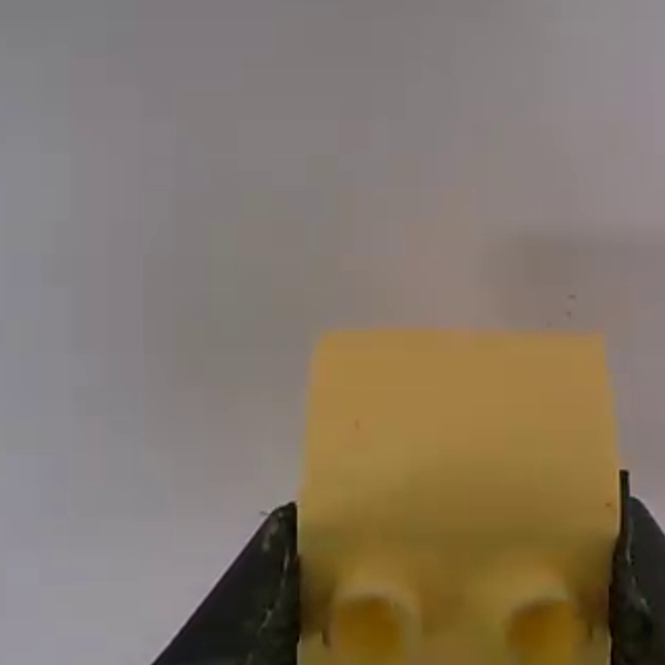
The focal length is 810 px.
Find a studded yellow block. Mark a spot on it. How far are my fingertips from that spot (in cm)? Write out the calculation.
Where the fingertips would meet: at (427, 556), depth ≈ 9.5 cm
Studded yellow block: at (458, 497), depth ≈ 7.9 cm
Ahead = object depth − fingertip depth = 7.9 − 9.5 = -1.6 cm
Right of the fingertips ≈ 0.3 cm
Down from the fingertips ≈ -1.2 cm
Distance = √(ahead² + right² + down²) = √((-1.6)² + 0.3² + (-1.2)²) = 2.0 cm
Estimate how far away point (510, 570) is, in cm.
7.6
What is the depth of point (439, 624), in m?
0.073
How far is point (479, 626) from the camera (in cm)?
6.6
